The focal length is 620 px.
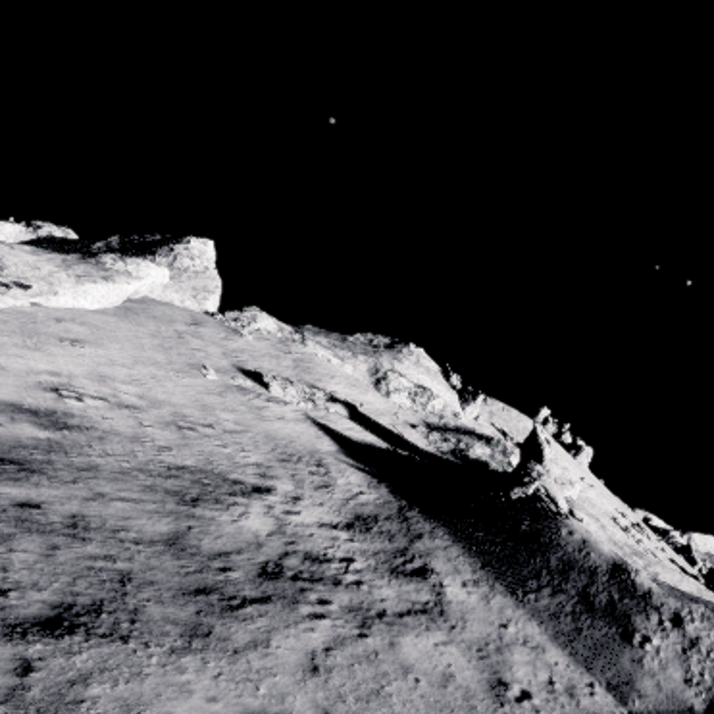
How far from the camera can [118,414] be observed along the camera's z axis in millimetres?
21438

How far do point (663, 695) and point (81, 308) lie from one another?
29.7 metres

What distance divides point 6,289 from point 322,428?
50.5ft

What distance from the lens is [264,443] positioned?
25.7 m

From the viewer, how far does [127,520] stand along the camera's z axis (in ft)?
46.7

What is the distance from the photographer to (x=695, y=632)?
1806 centimetres

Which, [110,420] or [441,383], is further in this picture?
[441,383]

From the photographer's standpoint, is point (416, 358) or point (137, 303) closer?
point (137, 303)

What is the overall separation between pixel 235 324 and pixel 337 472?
2146cm

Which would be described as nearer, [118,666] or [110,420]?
[118,666]

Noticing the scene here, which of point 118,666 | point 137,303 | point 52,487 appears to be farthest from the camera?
point 137,303

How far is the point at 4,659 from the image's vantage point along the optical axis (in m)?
7.74

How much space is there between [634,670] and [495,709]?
6.31m

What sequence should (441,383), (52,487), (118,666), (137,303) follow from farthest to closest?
(441,383), (137,303), (52,487), (118,666)

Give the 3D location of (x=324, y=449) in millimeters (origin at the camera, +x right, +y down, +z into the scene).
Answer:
(-1372, 4380, 28595)

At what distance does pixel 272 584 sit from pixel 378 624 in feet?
8.26

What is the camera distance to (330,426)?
32734 millimetres

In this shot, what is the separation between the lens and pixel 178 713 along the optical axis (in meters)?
7.85

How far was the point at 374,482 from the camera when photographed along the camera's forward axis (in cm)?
2665

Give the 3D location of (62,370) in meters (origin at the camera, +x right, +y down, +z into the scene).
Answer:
(-10.25, 0.59, 22.99)

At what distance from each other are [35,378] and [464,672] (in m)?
16.5

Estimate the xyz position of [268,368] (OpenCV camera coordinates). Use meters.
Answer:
(-5.09, 0.85, 37.63)

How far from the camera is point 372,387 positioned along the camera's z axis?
46.2 meters
